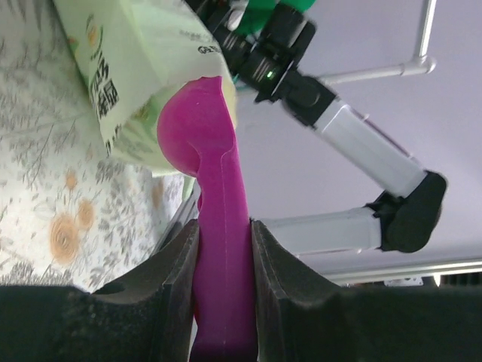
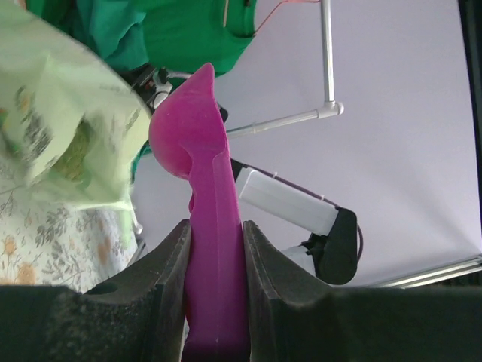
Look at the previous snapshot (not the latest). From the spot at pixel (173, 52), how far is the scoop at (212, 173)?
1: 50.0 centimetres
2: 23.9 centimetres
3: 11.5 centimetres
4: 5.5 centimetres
3
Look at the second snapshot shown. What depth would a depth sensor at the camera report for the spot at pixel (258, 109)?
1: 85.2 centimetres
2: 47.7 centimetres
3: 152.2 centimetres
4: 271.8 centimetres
1
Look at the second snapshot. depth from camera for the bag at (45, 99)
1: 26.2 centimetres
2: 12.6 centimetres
1
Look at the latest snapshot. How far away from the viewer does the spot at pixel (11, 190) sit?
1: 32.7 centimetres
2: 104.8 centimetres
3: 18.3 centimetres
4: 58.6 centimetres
1
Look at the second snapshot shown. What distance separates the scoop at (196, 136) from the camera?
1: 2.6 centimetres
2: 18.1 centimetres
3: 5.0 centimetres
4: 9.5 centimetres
2
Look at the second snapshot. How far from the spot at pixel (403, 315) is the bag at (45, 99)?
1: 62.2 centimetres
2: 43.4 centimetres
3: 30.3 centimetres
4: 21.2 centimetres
3
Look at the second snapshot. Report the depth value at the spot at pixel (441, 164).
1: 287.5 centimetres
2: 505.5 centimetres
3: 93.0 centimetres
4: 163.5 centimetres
3
